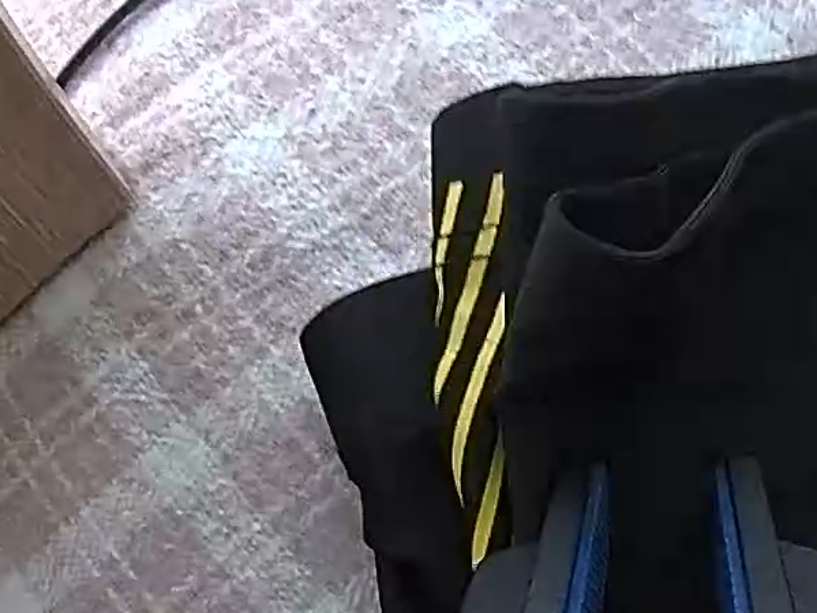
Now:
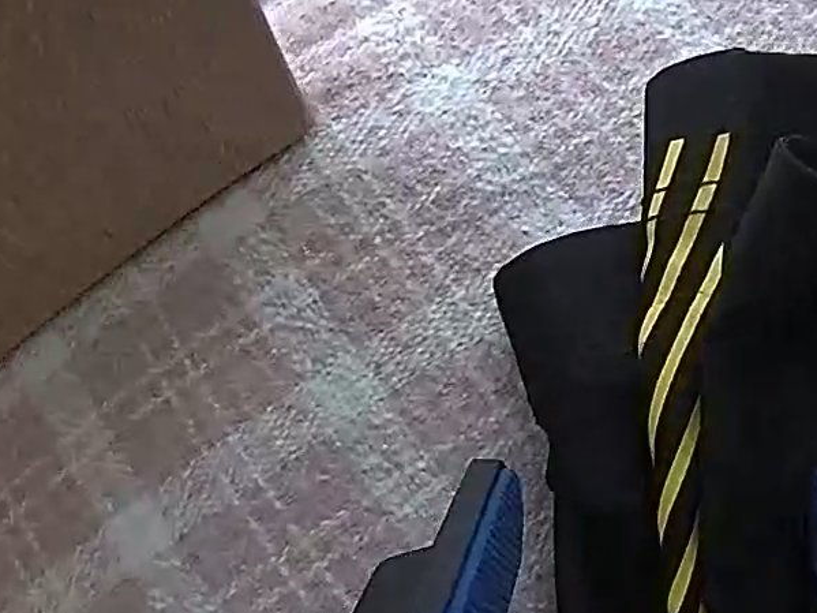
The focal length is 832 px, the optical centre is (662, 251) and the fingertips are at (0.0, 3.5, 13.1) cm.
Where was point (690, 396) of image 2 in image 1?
[490, 439]
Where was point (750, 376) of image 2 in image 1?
[548, 413]
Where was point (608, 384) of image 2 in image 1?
[402, 438]
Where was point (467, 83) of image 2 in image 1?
[274, 141]
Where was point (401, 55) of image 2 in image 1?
[212, 119]
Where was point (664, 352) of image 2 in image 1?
[460, 400]
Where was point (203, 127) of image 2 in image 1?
[28, 215]
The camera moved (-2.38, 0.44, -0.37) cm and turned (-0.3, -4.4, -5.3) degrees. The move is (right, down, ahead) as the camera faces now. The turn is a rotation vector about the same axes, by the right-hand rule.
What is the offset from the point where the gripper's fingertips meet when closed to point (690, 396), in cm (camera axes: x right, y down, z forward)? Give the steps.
Same point in image 1: (490, 439)
Lens distortion: small
With the camera's turn undone = (490, 439) rotated by (0.3, 4.4, 5.3) degrees = (540, 418)
Parallax in x = 540 - 690 = -150 px
Pixels from centre = 540 - 662 = -122 px
Depth = (focal length · move right - pixels from centre · move ahead) / parallax = (832 · (-2.38) - (-122) · (-0.37)) / (-150) = (-1980.16 - 45.14) / (-150) = -2025.3 / (-150) = 13.5 cm
Right of the camera = (x - centre x) · depth / focal length = (690 - 662) · 13.5 / 832 = 0.5 cm
Down from the camera = (y - centre y) · depth / focal length = (396 - 251) · 13.5 / 832 = 2.4 cm
Offset = (right, down, depth) - fingertips = (0.5, 2.4, 13.5) - (0.0, 3.5, 13.1) = (0.5, -1.1, 0.4) cm
Between the fingers? maybe
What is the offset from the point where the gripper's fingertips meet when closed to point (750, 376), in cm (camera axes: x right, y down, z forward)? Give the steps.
Same point in image 1: (548, 413)
Lens distortion: small
With the camera's turn undone = (548, 413) rotated by (0.3, 4.4, 5.3) degrees = (598, 399)
Parallax in x = 598 - 750 = -152 px
Pixels from centre = 598 - 662 = -64 px
Depth = (focal length · move right - pixels from centre · move ahead) / parallax = (832 · (-2.38) - (-64) · (-0.37)) / (-152) = (-1980.16 - 23.68) / (-152) = -2003.84 / (-152) = 13.2 cm
Right of the camera = (x - centre x) · depth / focal length = (750 - 662) · 13.2 / 832 = 1.4 cm
Down from the camera = (y - centre y) · depth / focal length = (376 - 251) · 13.2 / 832 = 2.0 cm
Offset = (right, down, depth) - fingertips = (1.4, 2.0, 13.2) - (0.0, 3.5, 13.1) = (1.4, -1.5, 0.1) cm
Between the fingers? maybe
